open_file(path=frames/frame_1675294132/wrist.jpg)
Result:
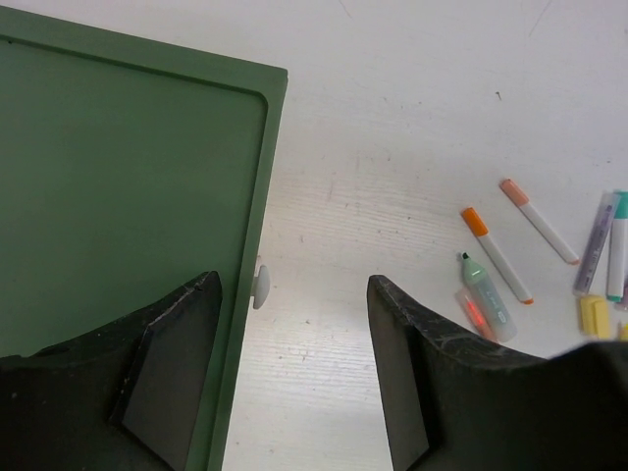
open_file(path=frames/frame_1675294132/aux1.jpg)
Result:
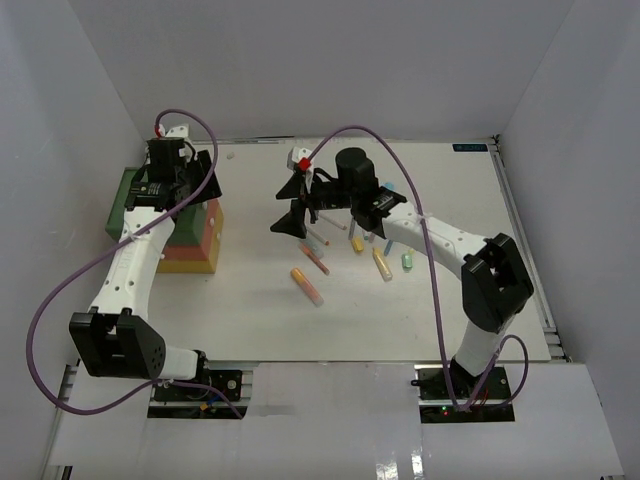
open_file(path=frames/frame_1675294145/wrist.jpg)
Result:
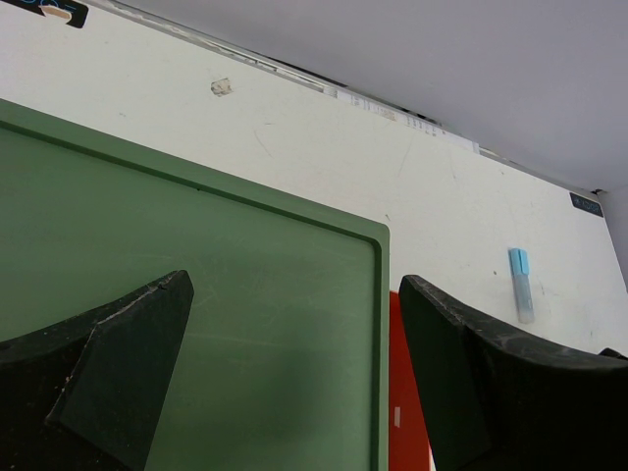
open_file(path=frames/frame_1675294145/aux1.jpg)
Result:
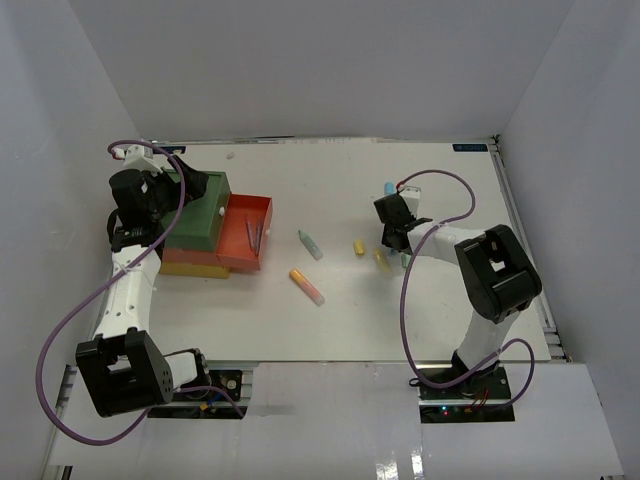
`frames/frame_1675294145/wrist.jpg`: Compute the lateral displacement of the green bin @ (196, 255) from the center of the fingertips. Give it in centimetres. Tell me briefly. It's 4.0 centimeters to the left.
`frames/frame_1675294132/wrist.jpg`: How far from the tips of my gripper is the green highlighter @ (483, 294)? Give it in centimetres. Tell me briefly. About 31.1 centimeters straight-line.
